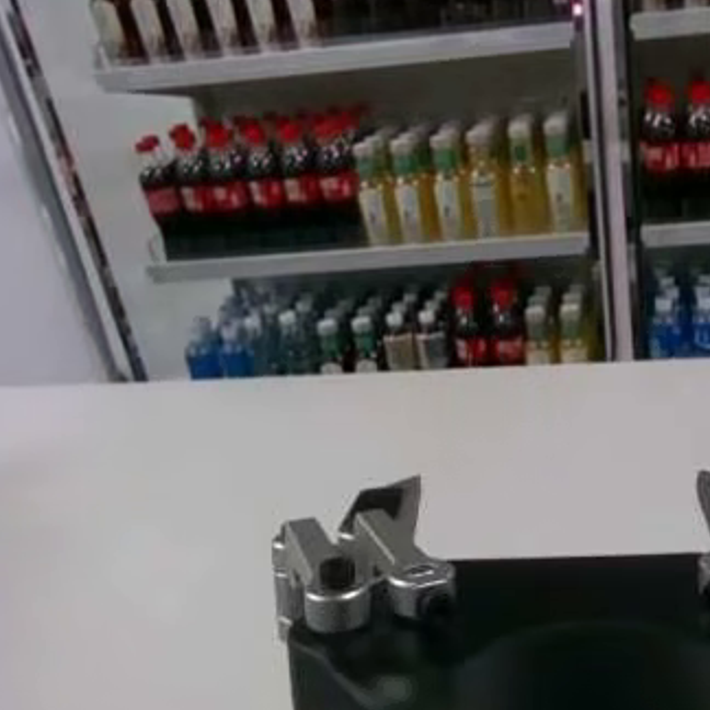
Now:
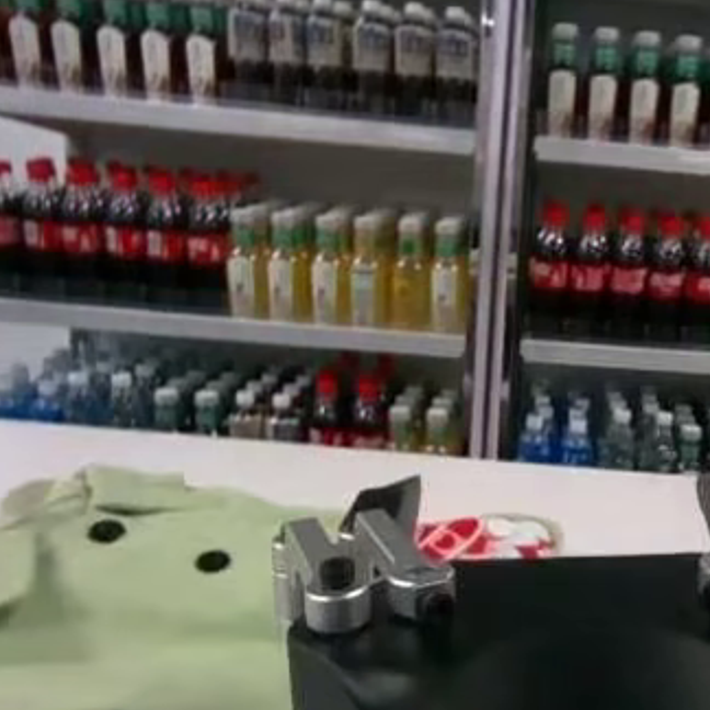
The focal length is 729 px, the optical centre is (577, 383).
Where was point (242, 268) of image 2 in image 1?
[372, 199]
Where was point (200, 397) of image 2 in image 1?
[355, 324]
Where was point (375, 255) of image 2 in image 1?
[490, 166]
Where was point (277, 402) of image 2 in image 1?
[422, 318]
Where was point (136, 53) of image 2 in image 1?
[243, 8]
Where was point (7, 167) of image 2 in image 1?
[156, 141]
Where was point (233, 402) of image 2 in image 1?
[384, 324]
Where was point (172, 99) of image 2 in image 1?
[281, 48]
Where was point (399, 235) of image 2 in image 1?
[510, 142]
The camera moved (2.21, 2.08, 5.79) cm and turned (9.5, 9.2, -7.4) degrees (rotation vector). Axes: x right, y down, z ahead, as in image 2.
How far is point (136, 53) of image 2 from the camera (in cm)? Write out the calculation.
In image 1: (243, 8)
Lens distortion: small
Corrected for the turn = (243, 8) rotated by (-9.5, -9.2, 7.4) degrees = (168, 80)
Shift in x = 168 − 136 = 32 px
Pixels from centre = 168 − 577 = -409 px
Depth = (focal length × move right − pixels from centre × move ahead) / shift = (729 × 2.21 − (-409) × 5.79) / 32 = (1611.09 − (-2368.11)) / 32 = 3979.2 / 32 = 124.3 cm
